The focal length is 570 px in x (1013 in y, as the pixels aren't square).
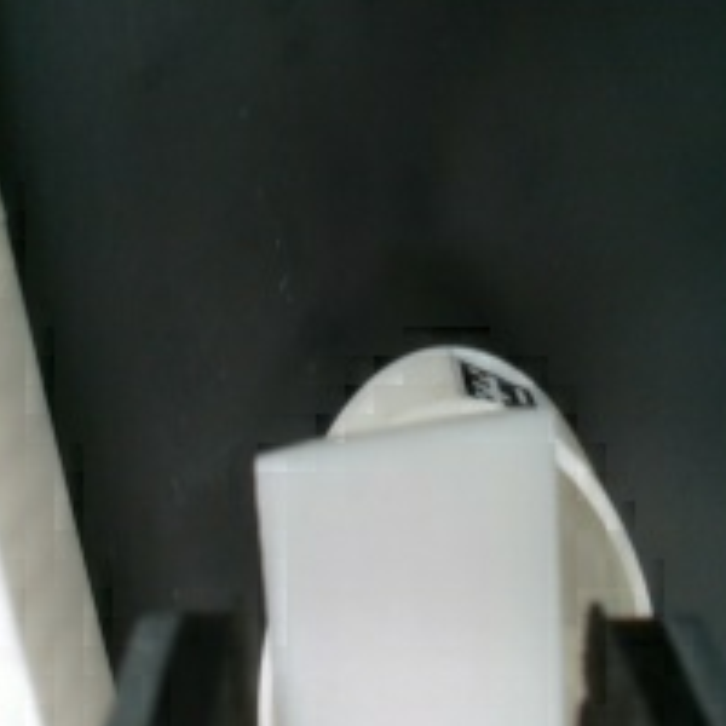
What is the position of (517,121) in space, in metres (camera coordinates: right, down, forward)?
(0.041, -0.036, 0.151)

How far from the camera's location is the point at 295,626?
61 millimetres

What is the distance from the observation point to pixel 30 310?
0.546 feet

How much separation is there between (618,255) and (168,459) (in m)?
0.132

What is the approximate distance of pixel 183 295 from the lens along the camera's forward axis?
16.3cm

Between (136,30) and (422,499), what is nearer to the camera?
(422,499)

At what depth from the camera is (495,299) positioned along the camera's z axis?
0.158 metres

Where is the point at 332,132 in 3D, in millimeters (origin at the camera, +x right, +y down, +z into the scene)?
(-8, -35, 154)

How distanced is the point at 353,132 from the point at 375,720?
0.354ft

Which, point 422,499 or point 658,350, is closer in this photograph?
point 422,499

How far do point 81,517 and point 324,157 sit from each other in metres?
0.095

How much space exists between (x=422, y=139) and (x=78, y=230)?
0.317 feet

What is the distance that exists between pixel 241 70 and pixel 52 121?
52mm

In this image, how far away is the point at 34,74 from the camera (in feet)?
0.513

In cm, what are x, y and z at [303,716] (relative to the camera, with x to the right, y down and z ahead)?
(-0.6, 2.2, 6.3)

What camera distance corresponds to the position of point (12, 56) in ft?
0.512

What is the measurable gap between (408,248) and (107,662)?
11.6cm

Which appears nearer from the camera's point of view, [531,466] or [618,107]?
[531,466]

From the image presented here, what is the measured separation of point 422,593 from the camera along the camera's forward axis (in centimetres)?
6.0

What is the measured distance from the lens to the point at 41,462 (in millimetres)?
164

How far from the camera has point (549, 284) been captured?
0.516 ft
